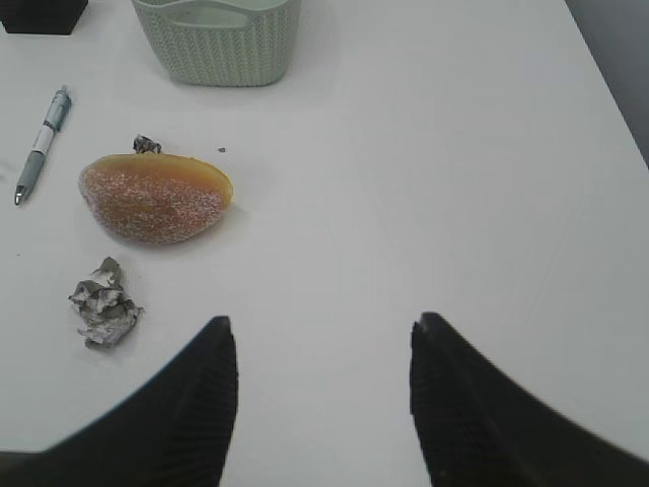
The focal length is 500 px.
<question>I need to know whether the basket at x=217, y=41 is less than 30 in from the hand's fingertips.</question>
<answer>Yes.</answer>
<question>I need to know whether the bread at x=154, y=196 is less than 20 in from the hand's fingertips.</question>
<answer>Yes.</answer>
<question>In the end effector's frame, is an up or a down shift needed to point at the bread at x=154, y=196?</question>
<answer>Down.</answer>
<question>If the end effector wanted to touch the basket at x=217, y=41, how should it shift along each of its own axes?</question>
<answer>Left: 3.4 in, up: 1.5 in, forward: 15.2 in.</answer>
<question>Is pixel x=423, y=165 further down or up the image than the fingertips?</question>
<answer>Up.</answer>
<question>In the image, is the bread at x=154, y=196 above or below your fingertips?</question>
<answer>Above.</answer>
